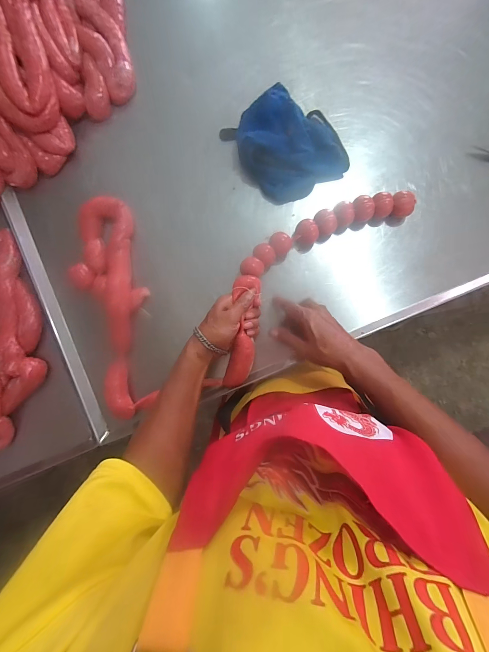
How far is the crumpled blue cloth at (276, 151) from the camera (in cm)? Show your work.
Endpoints: (264, 91), (340, 179)
Physical size: about 19.1 cm
Apparent size = sqrt((340 - 264)^2 + (179 - 91)^2) = 116 px
Focal length: about 280 px
Distance = focal length * physical size / apparent size = 280 * 19.1 / 116 = 46.1 cm
